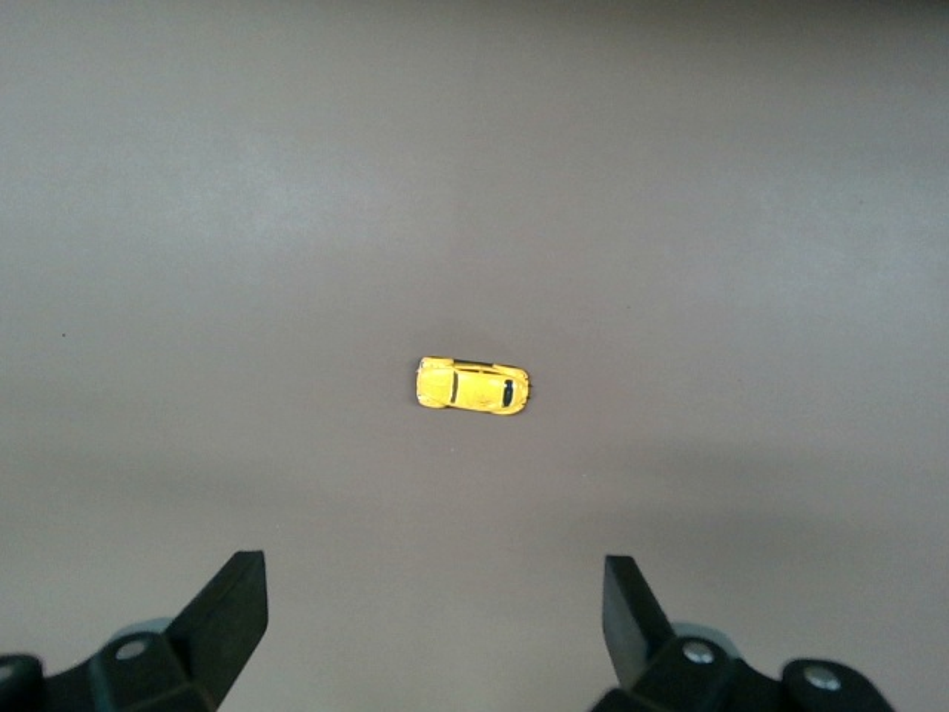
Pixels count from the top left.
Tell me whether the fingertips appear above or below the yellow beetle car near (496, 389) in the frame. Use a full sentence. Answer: The fingertips appear below the yellow beetle car near (496, 389) in the frame.
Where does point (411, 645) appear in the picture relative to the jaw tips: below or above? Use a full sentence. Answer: Point (411, 645) appears below the jaw tips in the picture.
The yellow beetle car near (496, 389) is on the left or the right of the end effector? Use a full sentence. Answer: Relative to the gripper, the yellow beetle car near (496, 389) is on the right.
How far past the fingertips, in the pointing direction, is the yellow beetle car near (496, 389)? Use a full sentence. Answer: The forward distance from the fingertips along the gripper's pointing direction to the yellow beetle car near (496, 389) is 36.2 centimetres.
